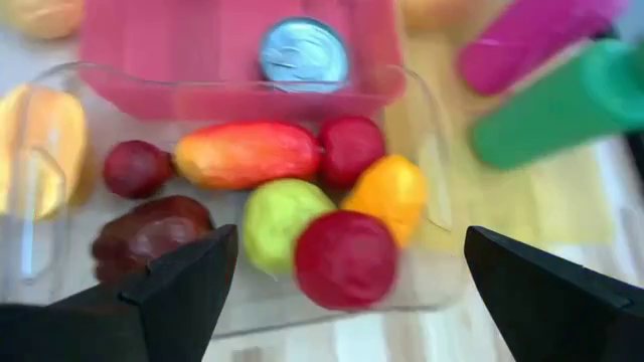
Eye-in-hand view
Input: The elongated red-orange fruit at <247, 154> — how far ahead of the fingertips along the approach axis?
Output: 14.8 cm or so.
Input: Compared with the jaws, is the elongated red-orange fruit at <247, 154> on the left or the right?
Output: Left, as far as I can tell.
